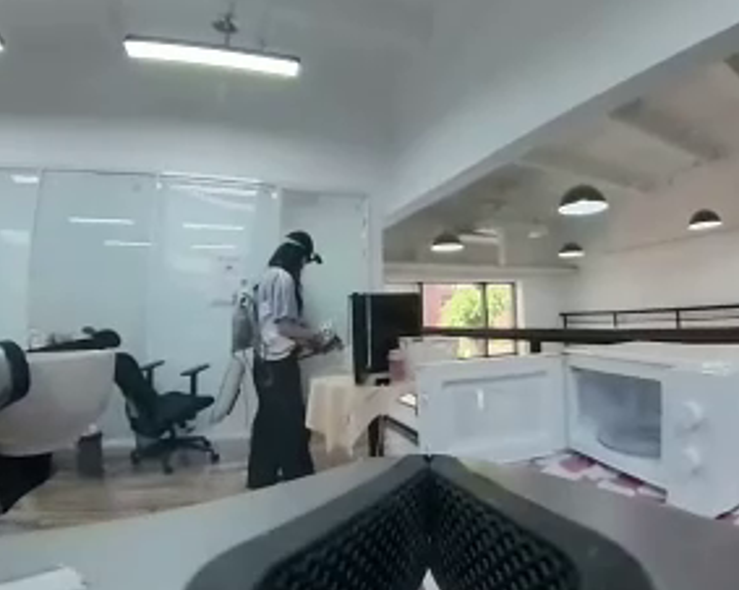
### Find the distance between point [197, 228] and the camera.
[A] 3.62 m
[B] 7.53 m
[C] 15.65 m
A

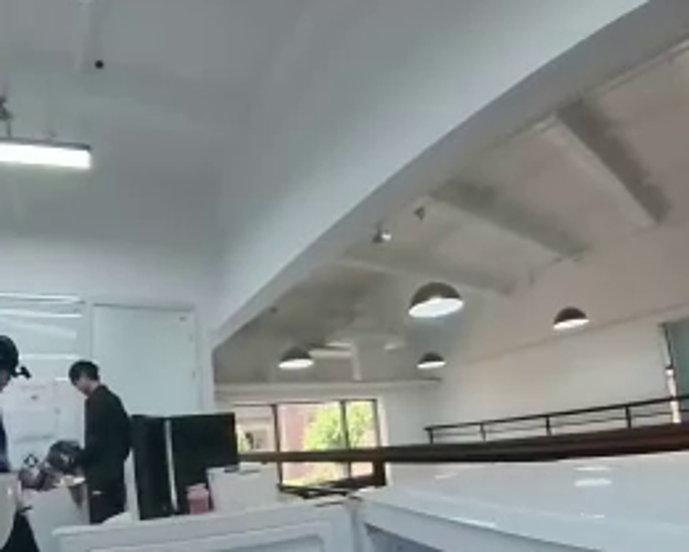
### Find the distance between point [299, 9] and the camera.
[A] 2.62 m
[B] 4.20 m
[C] 1.63 m
A

